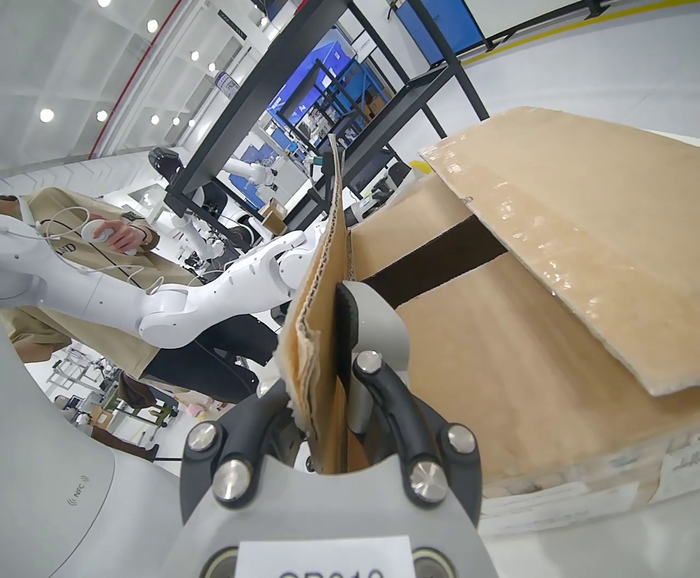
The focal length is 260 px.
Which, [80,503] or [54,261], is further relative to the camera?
[54,261]

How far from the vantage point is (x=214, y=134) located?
68.7 centimetres

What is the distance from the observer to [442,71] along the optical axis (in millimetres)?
660

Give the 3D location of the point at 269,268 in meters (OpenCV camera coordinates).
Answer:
(-0.120, -0.041, 0.460)

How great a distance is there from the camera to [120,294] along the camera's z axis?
50.6cm

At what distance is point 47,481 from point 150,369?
1.635 feet

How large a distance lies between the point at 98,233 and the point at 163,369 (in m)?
0.44

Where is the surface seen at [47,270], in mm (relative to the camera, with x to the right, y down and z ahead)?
(-505, -44, 439)

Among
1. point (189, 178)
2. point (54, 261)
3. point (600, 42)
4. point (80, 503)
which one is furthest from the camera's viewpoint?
point (600, 42)

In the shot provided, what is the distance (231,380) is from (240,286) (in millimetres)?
538

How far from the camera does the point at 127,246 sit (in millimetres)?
799

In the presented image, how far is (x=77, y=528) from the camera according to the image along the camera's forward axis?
0.31 m

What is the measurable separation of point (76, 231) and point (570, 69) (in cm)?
266.7

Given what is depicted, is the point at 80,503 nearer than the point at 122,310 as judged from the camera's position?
Yes

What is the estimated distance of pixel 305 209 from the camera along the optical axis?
922mm

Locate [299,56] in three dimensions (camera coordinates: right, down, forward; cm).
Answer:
(-12.4, -75.3, 79.1)

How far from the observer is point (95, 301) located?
0.48 metres

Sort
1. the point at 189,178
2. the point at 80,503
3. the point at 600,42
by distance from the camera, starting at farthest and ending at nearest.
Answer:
the point at 600,42 → the point at 189,178 → the point at 80,503

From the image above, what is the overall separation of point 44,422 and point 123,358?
444 millimetres

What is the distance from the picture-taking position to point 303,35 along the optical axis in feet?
2.19

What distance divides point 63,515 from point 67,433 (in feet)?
0.35

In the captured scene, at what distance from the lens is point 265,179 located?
1537mm
